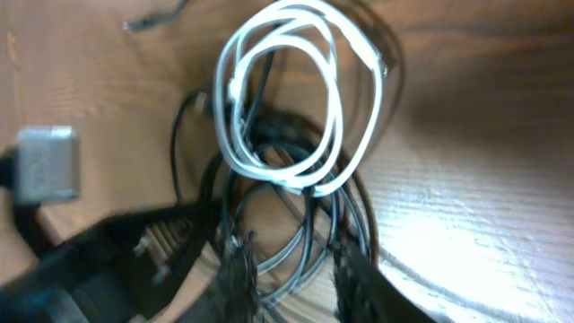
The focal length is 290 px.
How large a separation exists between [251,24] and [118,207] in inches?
11.93

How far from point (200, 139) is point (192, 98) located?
0.114ft

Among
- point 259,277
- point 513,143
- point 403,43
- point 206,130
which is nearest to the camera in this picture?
point 513,143

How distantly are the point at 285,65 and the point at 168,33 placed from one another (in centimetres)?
13.9

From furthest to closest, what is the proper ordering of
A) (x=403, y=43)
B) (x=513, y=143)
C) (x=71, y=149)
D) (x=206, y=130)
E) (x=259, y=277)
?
1. (x=206, y=130)
2. (x=259, y=277)
3. (x=71, y=149)
4. (x=403, y=43)
5. (x=513, y=143)

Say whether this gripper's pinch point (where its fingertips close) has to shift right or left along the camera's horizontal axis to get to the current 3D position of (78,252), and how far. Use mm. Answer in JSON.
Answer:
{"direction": "left", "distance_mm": 100}

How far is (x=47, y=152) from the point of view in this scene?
156 millimetres

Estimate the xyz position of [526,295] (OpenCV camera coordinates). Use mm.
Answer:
(94, 52, 112)

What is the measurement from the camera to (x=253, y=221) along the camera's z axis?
8.17 inches

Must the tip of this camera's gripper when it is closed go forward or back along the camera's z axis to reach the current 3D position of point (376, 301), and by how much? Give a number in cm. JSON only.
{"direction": "back", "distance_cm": 3.8}

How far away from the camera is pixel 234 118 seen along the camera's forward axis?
0.195 m

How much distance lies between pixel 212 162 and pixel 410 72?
15.6cm

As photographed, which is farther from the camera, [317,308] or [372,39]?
[317,308]

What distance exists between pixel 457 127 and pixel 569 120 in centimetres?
3.3

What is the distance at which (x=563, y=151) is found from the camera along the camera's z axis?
10.0 cm

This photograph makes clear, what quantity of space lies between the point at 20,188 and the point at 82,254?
5.0 cm

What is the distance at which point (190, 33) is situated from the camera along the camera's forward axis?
23.1 cm

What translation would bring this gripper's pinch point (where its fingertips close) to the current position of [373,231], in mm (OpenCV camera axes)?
(46, 2, 55)

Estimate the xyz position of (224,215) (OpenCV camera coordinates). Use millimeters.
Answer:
(-44, 41, 216)

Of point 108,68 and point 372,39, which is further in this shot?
point 108,68

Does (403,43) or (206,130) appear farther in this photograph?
(206,130)

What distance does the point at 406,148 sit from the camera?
13.5 centimetres

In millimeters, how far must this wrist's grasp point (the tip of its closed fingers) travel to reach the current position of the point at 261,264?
119

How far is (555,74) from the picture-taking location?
0.100 metres

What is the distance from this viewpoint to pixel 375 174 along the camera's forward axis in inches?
5.73

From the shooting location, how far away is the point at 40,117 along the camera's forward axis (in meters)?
0.586

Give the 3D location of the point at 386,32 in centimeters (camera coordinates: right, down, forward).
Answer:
(4.7, -5.9, 13.4)
